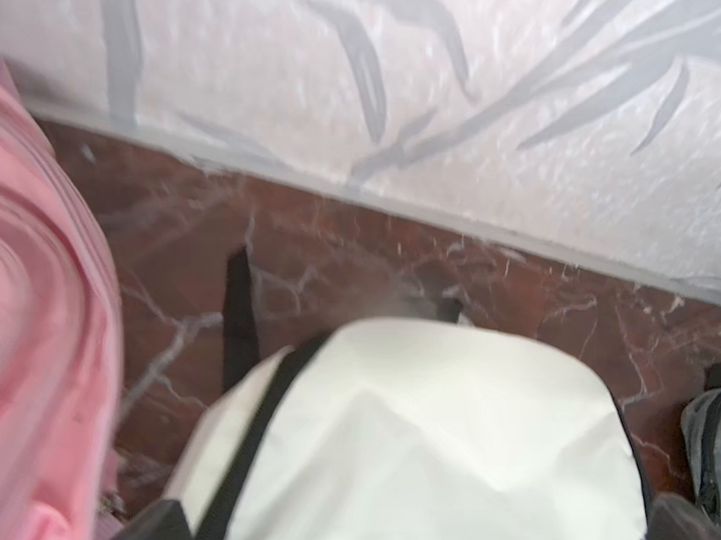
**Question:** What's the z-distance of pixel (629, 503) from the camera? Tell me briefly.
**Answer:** Pixel (629, 503) lies at roughly 30.9 centimetres from the camera.

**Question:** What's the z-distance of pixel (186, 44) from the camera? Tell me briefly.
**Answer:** Pixel (186, 44) lies at roughly 36.0 centimetres from the camera.

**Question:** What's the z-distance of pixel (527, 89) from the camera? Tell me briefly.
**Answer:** Pixel (527, 89) lies at roughly 37.3 centimetres from the camera.

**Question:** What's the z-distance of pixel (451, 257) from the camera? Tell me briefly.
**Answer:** Pixel (451, 257) lies at roughly 44.3 centimetres from the camera.

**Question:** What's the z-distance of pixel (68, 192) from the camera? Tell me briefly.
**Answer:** Pixel (68, 192) lies at roughly 29.3 centimetres from the camera.

